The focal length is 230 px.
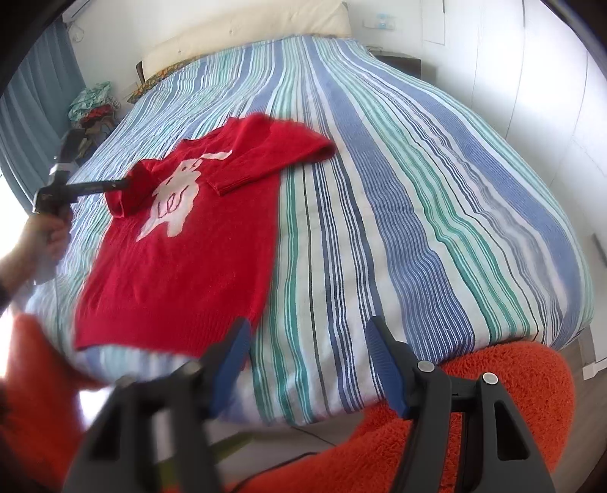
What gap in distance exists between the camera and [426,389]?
0.205 ft

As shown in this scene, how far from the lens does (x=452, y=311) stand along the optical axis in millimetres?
159

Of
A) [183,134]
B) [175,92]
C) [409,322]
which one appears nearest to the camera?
[409,322]

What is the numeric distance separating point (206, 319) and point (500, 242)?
0.314 meters

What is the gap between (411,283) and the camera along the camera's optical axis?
190mm

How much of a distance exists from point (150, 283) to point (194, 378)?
0.737 ft

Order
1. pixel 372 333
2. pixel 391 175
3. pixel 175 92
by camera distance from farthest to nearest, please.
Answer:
pixel 175 92 > pixel 391 175 > pixel 372 333

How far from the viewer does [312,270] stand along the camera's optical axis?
22.1cm

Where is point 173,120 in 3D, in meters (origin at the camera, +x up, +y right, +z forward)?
(0.556, -0.535, 0.695)

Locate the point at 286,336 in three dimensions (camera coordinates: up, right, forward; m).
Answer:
(-0.064, -0.018, 0.187)

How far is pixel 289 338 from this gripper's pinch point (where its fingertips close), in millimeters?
66

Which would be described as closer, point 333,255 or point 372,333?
point 372,333

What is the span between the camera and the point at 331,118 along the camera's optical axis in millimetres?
413

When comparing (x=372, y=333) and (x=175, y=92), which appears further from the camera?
(x=175, y=92)

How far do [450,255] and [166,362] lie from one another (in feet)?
0.974

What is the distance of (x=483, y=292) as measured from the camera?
15.9 centimetres

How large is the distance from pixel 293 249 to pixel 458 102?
522 mm

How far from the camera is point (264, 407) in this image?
0.527 feet

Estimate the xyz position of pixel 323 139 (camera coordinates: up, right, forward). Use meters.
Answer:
(0.195, 0.025, 0.342)

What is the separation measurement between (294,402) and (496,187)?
363 millimetres

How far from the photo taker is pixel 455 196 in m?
0.252

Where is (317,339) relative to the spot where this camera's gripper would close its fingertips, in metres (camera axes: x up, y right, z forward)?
(-0.028, 0.007, 0.051)

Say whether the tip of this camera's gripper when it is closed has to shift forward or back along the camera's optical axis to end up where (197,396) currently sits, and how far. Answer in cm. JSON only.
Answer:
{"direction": "back", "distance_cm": 6.7}

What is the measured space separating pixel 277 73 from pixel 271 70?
130mm

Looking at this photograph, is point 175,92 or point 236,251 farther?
point 175,92

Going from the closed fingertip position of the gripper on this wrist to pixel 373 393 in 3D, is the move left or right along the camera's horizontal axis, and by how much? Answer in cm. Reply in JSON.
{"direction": "right", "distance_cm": 4.9}

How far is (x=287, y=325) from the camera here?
7.57 inches
